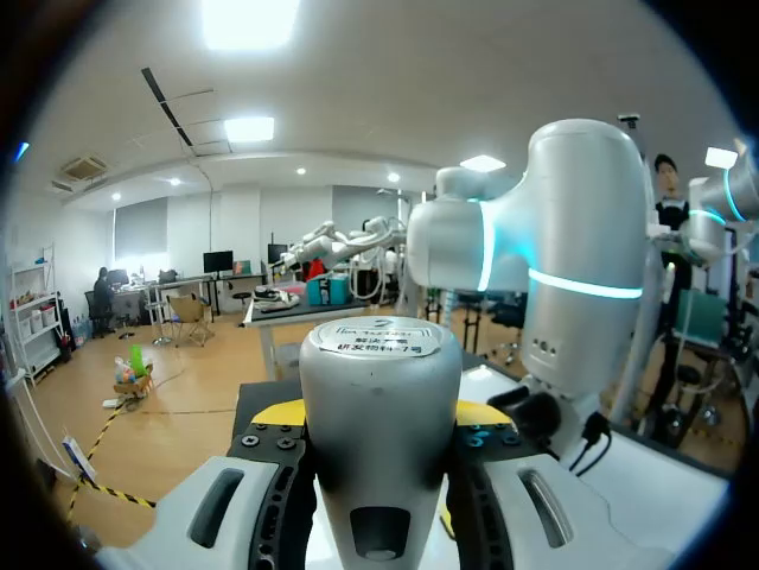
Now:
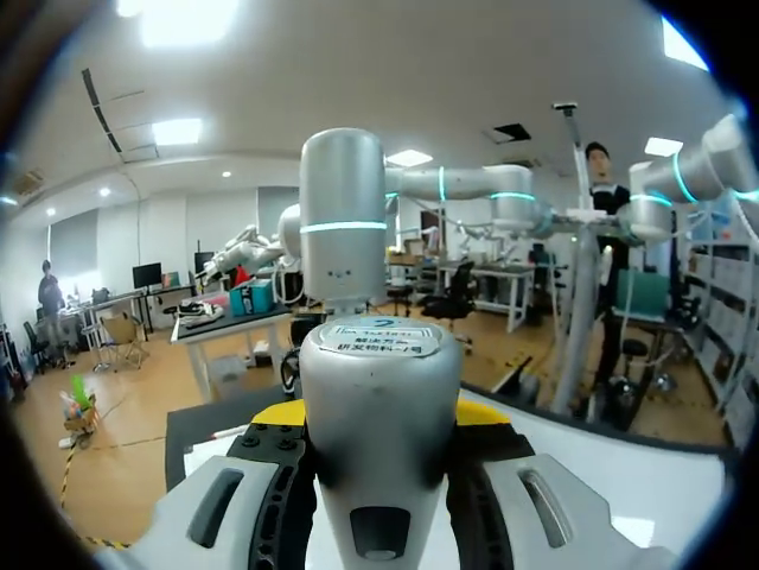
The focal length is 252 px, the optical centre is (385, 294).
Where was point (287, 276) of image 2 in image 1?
[361, 273]
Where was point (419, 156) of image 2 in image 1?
[493, 162]
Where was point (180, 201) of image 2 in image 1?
[254, 194]
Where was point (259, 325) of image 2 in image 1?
[334, 316]
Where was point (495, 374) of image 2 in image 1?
hidden
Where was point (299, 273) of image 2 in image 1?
[373, 271]
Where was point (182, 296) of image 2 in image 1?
[254, 283]
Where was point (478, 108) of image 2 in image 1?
[548, 115]
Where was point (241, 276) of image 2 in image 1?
[315, 269]
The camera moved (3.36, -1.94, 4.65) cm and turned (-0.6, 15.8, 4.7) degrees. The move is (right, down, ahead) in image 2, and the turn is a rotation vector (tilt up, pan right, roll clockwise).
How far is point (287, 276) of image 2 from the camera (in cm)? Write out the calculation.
In image 1: (361, 273)
Lens distortion: small
Without the rotation = (361, 273) rotated by (0.6, -15.8, -4.7) degrees = (285, 274)
Shift in x = 285 - 287 = -2 px, too small to triangulate
Estimated depth ≈ 427.5 cm
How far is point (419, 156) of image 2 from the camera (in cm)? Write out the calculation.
In image 1: (493, 162)
Lens distortion: too large to triangulate
Estimated depth ≈ 373.4 cm
